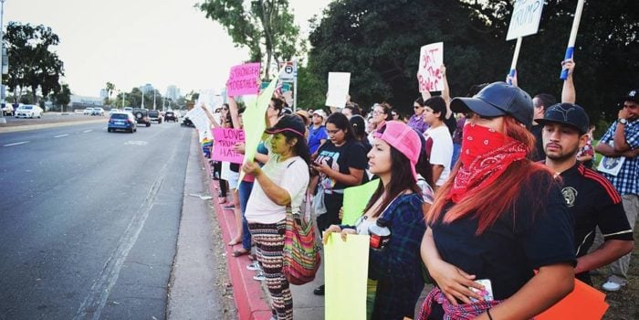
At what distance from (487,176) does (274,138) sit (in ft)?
7.14

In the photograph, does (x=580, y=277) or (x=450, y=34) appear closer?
(x=580, y=277)

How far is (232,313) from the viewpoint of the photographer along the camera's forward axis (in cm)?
419

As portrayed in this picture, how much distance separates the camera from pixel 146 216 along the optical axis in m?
7.74

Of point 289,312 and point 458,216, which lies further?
point 289,312

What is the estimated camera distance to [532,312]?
143 cm

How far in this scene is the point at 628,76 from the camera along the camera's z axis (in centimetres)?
1591

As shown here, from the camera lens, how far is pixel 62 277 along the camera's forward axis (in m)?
4.72

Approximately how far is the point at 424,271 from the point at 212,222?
5.98 m

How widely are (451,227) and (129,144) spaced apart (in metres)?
22.1

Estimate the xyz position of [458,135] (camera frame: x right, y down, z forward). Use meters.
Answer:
(1.70, -0.29, 5.24)

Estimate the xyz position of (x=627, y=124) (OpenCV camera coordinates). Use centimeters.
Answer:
(286, -33, 400)

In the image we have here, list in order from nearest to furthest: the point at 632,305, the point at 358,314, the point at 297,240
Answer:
the point at 358,314, the point at 297,240, the point at 632,305

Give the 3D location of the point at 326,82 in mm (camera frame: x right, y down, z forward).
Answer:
(337, -3795, 21156)

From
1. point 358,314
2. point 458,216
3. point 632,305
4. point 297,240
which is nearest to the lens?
point 458,216

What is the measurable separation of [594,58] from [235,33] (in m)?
23.4

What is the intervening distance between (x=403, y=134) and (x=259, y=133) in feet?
3.09

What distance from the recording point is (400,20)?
62.3ft

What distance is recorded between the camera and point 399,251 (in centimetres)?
227

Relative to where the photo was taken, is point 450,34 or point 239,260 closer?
point 239,260

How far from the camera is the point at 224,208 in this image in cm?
801

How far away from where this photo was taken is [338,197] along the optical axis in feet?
15.0

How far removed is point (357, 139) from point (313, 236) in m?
1.68
